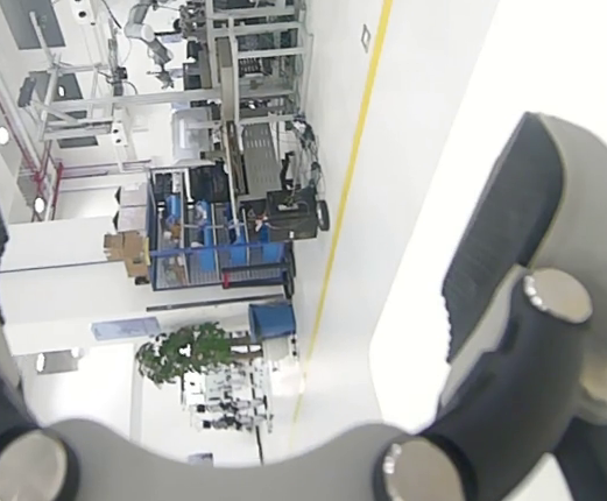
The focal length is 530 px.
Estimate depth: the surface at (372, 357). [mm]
931 mm
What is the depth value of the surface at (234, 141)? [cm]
442.5 cm
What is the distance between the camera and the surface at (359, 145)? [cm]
316.4 cm
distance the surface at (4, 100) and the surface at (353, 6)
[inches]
190.0 in
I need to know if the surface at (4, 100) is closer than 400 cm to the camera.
nope
